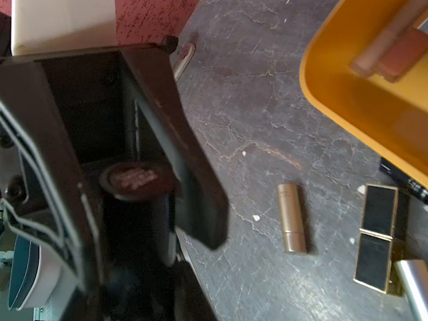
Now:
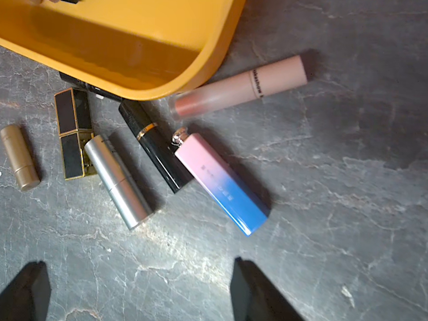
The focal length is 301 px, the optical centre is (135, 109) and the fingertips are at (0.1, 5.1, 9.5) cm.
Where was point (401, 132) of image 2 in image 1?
out of view
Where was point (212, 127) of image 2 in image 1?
out of view
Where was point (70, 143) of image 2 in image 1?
[378, 249]
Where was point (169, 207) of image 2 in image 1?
out of view
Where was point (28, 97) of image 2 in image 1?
[317, 164]
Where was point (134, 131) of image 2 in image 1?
out of view
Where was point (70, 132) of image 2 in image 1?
[380, 236]
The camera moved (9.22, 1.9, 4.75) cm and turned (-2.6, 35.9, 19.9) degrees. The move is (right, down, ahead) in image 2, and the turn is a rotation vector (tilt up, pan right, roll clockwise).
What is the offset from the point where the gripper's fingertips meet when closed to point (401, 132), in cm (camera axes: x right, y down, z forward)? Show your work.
In image 1: out of view, so can't triangulate
Depth by eye ≈ 17.3 cm
Right of the camera = (x - centre x) * depth / focal length = (401 - 135) * 17.3 / 301 = 15.3 cm
Down from the camera = (y - centre y) * depth / focal length = (132 - 109) * 17.3 / 301 = 1.3 cm
From the fingertips = (right, down, depth) - fingertips = (15.3, 1.3, 17.3) - (0.1, 5.1, 9.5) = (15.2, -3.8, 7.8) cm
Is that point where the fingertips would close? no
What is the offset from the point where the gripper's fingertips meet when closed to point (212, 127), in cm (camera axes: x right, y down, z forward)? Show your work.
In image 1: out of view, so can't triangulate
Depth by eye ≈ 22.7 cm
Right of the camera = (x - centre x) * depth / focal length = (212 - 135) * 22.7 / 301 = 5.8 cm
Down from the camera = (y - centre y) * depth / focal length = (127 - 109) * 22.7 / 301 = 1.4 cm
From the fingertips = (right, down, depth) - fingertips = (5.8, 1.4, 22.7) - (0.1, 5.1, 9.5) = (5.7, -3.7, 13.2) cm
Is that point where the fingertips would close? no
